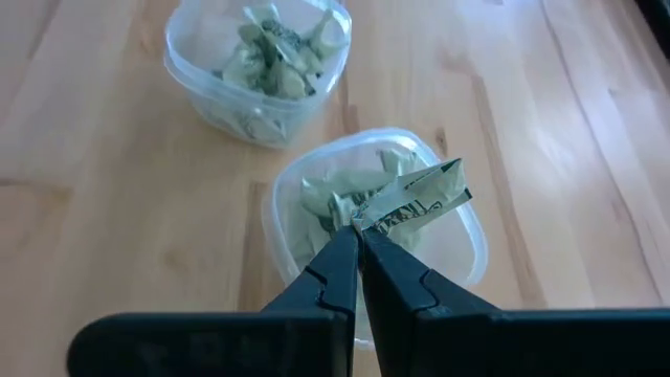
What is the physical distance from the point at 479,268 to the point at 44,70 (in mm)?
257

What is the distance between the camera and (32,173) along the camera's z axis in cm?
17.2

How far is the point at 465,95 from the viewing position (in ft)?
0.866

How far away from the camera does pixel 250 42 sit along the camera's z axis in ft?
0.577

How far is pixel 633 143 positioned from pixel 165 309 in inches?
14.53

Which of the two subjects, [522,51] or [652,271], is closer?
[652,271]

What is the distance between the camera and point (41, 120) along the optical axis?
7.25 inches

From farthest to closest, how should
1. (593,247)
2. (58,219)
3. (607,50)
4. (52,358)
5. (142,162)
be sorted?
(607,50) > (593,247) > (142,162) > (58,219) > (52,358)

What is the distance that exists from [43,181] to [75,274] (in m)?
0.053

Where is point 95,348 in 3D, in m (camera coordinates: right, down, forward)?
(-0.024, 0.016, 0.034)

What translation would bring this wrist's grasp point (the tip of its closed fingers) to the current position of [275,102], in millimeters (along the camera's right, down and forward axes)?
(-37, -59, 50)

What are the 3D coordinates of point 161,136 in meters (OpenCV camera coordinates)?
(-0.098, -0.030, 0.196)

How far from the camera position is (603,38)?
0.343m

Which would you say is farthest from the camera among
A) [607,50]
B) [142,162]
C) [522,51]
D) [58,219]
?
[607,50]

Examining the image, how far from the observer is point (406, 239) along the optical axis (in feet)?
0.426

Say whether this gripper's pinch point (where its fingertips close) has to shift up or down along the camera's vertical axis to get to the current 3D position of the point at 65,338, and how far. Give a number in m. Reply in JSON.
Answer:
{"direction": "down", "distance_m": 0.047}

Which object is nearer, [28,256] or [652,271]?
[28,256]

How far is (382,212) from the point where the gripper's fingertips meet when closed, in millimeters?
18

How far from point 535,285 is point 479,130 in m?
0.113

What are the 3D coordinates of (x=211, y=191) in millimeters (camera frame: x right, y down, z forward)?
(-67, 2, 189)

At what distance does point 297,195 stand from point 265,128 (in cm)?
6.2

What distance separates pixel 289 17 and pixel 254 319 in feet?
0.641

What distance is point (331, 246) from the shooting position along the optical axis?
8.9 cm

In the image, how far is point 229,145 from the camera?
0.203 m

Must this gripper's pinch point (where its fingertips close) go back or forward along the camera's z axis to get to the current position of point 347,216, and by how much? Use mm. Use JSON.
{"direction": "forward", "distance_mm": 24}

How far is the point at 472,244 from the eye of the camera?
0.496 feet
